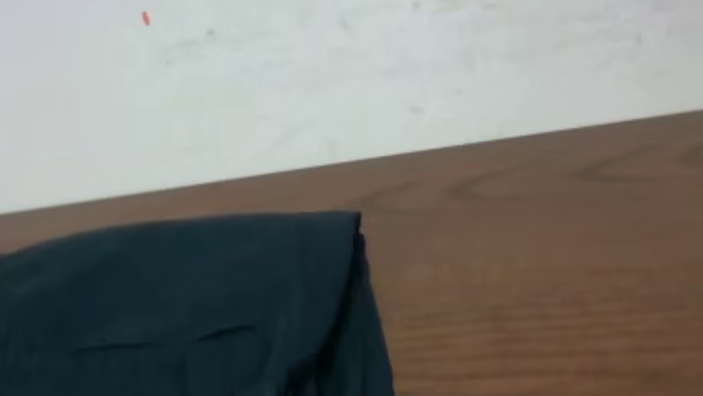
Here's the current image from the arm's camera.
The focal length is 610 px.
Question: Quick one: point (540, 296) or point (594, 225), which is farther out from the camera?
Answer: Point (594, 225), I'd say.

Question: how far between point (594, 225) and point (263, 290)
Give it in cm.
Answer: Close to 24.7 centimeters.

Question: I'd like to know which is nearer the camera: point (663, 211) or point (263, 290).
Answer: Point (263, 290) is closer.

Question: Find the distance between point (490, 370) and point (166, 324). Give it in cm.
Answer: Around 17.8 centimeters.

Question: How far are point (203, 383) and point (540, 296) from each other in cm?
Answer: Roughly 20.9 centimeters.

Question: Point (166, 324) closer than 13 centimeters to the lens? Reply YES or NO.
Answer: NO

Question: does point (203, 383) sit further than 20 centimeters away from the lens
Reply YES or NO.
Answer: YES

